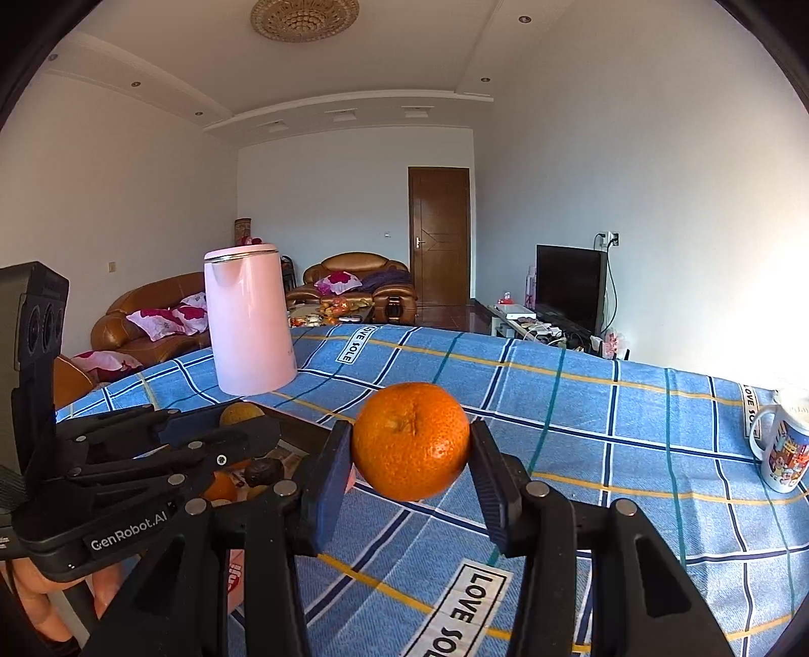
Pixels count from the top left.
> What does the orange at (411,429) measure across? Report lengths in inches.
1.6 inches.
> What distance is the orange at (411,429) from the camera at? Report lengths in inches.
4.0 inches.
> Calculate the distance from the orange at (411,429) to the tall pink kettle at (251,340). Report lengths in inches.
14.9 inches.
